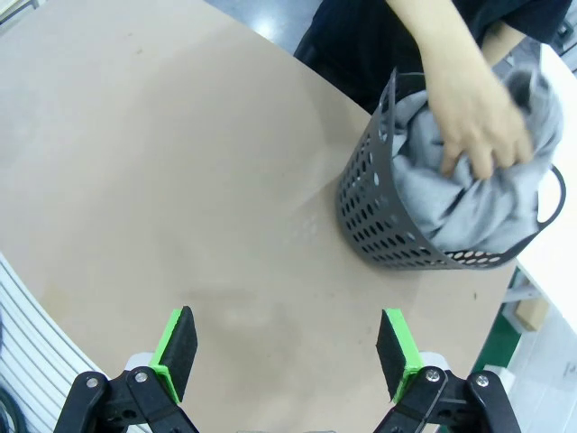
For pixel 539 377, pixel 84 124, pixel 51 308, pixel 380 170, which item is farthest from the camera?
pixel 539 377

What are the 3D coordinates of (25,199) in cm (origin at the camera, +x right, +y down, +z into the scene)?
(-40.4, -4.0, 38.4)

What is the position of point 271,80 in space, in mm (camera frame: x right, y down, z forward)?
(-30, -250, 525)

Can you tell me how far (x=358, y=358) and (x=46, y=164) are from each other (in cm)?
56.1

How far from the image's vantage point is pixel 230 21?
1.789ft

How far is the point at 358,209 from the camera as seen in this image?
388 mm

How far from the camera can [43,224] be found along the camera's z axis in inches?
15.13

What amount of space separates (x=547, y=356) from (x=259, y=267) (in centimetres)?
171.4

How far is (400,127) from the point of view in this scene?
0.340 m

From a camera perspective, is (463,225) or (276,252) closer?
(463,225)

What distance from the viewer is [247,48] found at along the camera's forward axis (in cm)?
53.4

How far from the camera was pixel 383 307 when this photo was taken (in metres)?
0.470

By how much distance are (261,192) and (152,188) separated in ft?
0.520

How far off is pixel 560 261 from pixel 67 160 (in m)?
1.062

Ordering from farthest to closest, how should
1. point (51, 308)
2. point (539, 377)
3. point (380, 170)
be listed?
point (539, 377) → point (51, 308) → point (380, 170)

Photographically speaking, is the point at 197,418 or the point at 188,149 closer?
the point at 197,418

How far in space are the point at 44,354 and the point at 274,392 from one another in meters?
0.333

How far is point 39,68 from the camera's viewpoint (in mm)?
436

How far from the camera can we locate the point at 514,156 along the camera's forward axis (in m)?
0.250

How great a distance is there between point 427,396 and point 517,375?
1652 mm

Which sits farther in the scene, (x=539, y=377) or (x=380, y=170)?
(x=539, y=377)

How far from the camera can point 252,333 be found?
16.51 inches

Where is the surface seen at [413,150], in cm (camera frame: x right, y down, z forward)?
(13.6, -8.3, 33.5)
